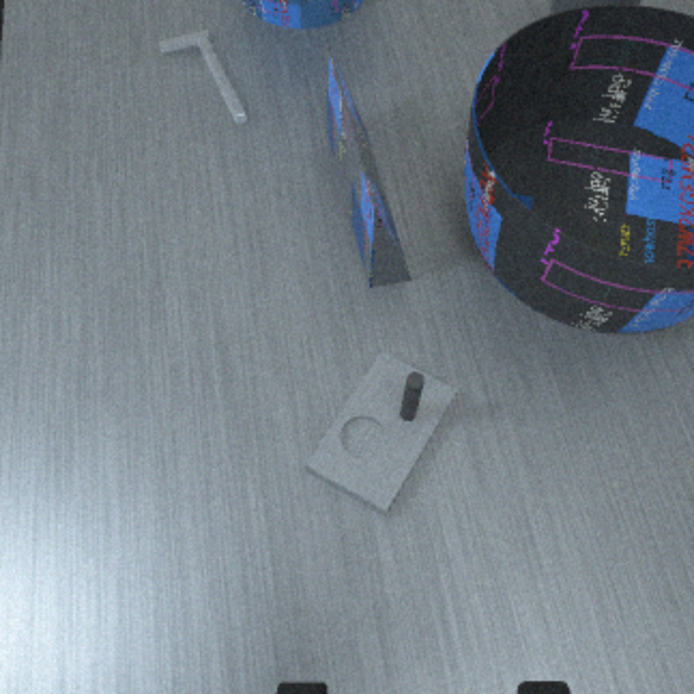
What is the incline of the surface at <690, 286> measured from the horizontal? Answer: 87 degrees.
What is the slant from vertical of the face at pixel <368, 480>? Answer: 90 degrees.
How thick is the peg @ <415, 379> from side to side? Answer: 8 mm.
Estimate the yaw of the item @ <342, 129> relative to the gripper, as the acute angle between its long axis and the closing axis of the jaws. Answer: 78 degrees.
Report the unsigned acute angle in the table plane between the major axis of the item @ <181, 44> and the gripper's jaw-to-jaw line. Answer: 67 degrees.
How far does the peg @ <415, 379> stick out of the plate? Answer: 35 mm.
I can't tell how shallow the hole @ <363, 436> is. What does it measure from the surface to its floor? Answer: 4 mm.
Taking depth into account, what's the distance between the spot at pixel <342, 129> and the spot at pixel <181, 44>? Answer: 154 mm.
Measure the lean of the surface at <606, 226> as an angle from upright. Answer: 90 degrees.
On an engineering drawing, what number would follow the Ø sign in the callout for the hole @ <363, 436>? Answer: 21 mm.
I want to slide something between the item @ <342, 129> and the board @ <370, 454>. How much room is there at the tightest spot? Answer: 42 mm.
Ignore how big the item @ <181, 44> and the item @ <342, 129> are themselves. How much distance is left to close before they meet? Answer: 48 mm.
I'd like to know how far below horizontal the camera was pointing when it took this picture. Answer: 60 degrees.
